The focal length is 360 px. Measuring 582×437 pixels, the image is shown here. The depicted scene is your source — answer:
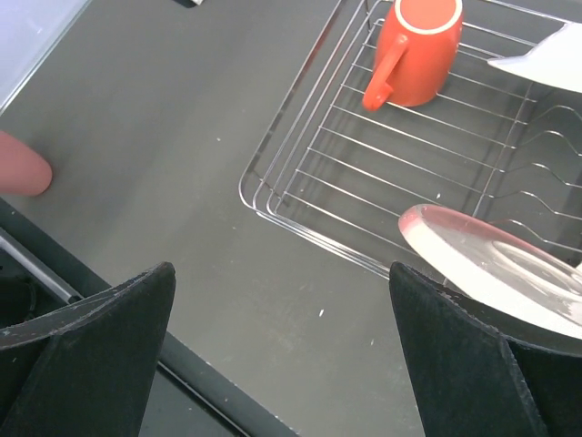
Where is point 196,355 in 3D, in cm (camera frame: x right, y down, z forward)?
(-10.7, 15.2, 40.3)

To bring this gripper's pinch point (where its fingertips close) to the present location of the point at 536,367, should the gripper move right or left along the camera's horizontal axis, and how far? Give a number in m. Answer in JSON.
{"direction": "right", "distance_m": 0.047}

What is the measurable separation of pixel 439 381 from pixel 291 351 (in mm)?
306

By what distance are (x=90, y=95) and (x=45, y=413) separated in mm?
542

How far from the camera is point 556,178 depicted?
387mm

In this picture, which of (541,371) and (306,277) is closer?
(541,371)

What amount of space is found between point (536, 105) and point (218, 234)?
1.313ft

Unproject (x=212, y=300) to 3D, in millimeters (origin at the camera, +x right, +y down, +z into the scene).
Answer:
(-92, 92, 414)

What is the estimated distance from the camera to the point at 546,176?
15.34 inches

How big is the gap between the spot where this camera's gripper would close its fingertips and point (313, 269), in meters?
0.260

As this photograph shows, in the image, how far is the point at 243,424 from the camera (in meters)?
0.385

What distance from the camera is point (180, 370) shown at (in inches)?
16.02

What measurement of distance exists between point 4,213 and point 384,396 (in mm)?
547

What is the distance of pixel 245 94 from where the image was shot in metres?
0.468

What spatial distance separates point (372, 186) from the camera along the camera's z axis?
41.6 cm

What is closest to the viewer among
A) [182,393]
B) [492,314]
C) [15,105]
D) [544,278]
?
[492,314]

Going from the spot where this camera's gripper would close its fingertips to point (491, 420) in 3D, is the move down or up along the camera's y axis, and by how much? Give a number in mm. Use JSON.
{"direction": "down", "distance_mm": 23}

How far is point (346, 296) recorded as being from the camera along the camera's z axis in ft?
1.291

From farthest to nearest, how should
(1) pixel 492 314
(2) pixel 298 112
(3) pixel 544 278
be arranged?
(2) pixel 298 112
(3) pixel 544 278
(1) pixel 492 314

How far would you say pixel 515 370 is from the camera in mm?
68

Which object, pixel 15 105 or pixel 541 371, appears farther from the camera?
pixel 15 105

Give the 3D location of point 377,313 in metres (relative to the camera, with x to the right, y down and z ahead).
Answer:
(0.094, 0.100, 0.385)

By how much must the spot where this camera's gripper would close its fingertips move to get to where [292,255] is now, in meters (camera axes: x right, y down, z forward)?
(0.005, 0.019, 0.263)

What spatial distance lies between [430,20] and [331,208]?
0.682 feet

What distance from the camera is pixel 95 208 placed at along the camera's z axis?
464mm

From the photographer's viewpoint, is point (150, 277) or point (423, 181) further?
point (423, 181)

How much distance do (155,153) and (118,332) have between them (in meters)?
0.409
